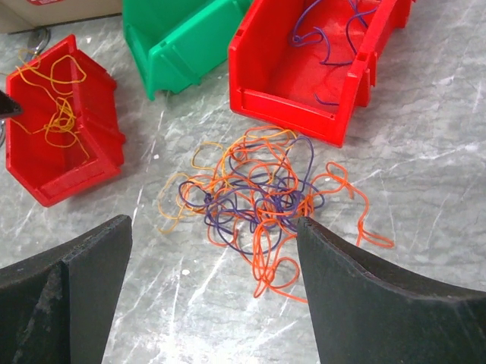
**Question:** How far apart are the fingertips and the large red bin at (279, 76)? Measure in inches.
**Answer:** 10.1

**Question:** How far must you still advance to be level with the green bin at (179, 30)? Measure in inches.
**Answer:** 9.6

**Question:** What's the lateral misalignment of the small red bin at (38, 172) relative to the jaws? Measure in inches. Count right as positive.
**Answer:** -9.1

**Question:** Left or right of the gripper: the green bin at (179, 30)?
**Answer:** left

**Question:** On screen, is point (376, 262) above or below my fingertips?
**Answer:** below

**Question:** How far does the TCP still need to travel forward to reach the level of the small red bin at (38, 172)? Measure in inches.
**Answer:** 7.6

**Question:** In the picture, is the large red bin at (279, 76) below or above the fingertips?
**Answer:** above

